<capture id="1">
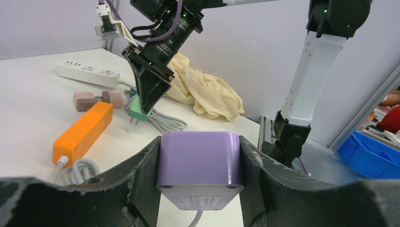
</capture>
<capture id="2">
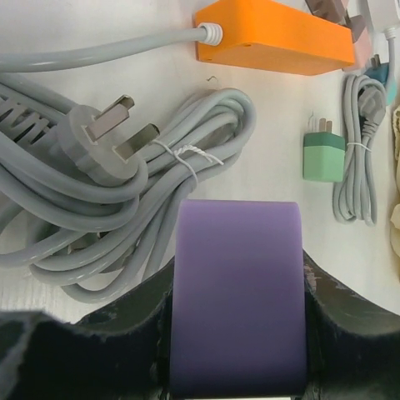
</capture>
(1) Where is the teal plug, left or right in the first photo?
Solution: Left.
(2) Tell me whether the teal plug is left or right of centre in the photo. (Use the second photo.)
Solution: Right.
